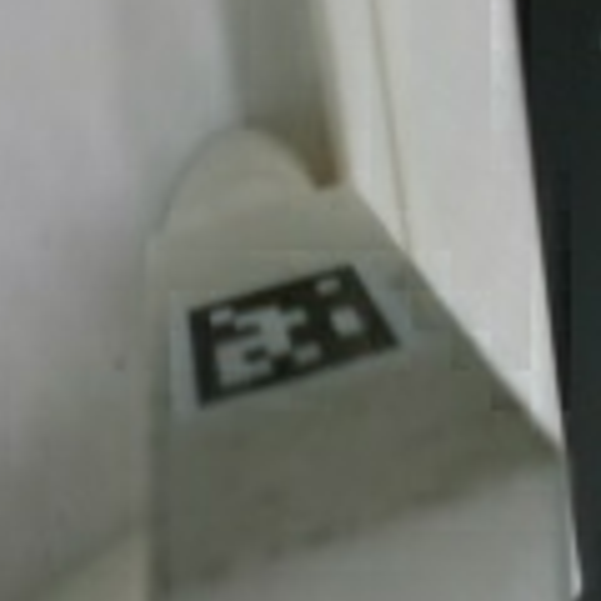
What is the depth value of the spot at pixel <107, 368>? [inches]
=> The depth is 5.7in.
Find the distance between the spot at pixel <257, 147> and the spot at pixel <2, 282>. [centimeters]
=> 4.7cm or so.
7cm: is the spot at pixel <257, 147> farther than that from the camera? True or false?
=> True.
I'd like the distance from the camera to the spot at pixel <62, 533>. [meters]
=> About 0.149m.
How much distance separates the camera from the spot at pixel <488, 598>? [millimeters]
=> Maybe 64mm.
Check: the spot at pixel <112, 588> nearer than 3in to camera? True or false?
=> False.
